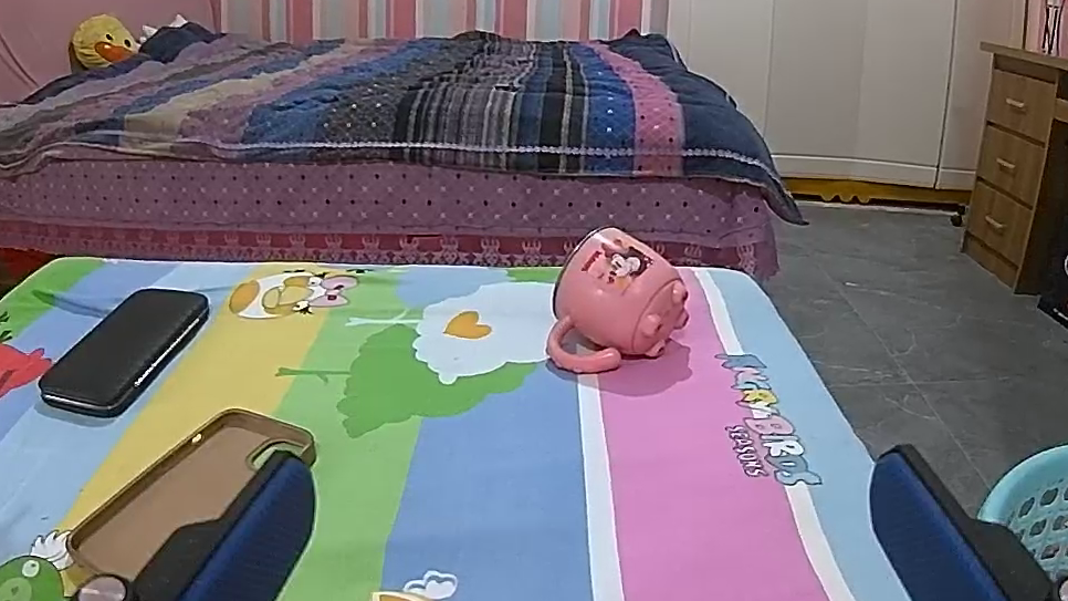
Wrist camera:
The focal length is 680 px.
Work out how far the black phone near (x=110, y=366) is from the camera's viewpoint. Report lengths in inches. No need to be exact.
15 inches
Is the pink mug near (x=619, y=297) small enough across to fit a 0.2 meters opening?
yep
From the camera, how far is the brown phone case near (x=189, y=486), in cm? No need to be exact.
31 centimeters
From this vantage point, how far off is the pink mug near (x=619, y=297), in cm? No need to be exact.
44 centimeters
